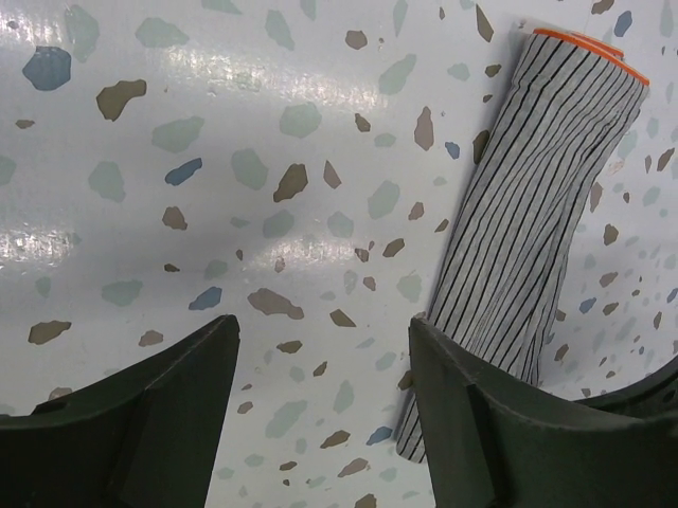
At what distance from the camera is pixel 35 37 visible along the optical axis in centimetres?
13.5

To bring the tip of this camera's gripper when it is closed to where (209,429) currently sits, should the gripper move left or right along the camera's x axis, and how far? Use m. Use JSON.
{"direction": "left", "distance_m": 0.030}

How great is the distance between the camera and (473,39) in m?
0.203

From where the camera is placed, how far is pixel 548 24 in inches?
8.63

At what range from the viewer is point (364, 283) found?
222 mm

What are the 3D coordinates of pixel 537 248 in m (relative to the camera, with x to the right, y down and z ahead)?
(0.125, -0.006, 0.269)

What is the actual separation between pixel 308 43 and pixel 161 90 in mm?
62

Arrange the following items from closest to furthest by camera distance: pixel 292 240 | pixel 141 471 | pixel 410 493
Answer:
1. pixel 141 471
2. pixel 292 240
3. pixel 410 493

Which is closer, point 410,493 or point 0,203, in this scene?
point 0,203

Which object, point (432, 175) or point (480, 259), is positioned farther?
point (480, 259)

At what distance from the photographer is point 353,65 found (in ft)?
0.596

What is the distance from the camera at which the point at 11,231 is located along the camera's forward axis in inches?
5.82

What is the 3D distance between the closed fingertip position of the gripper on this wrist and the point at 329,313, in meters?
0.071

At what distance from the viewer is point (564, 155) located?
0.825ft

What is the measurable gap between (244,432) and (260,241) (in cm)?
10.6

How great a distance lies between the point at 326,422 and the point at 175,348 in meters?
0.156

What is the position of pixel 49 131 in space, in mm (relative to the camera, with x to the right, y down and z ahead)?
(-104, -44, 144)

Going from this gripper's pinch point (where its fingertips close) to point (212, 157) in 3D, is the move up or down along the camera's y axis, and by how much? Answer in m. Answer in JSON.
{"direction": "up", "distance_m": 0.066}

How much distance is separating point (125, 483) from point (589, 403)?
10.56 inches

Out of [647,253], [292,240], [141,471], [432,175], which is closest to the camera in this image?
[141,471]

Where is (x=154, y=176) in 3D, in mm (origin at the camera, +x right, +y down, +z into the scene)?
(-76, -32, 162)

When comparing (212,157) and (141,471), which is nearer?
(141,471)

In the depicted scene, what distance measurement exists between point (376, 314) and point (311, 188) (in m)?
0.082

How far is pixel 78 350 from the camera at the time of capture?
0.171m

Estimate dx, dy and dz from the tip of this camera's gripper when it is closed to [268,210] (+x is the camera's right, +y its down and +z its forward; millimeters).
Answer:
(-27, -46, 38)

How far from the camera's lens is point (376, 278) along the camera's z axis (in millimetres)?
224

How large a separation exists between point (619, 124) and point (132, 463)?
0.304 m
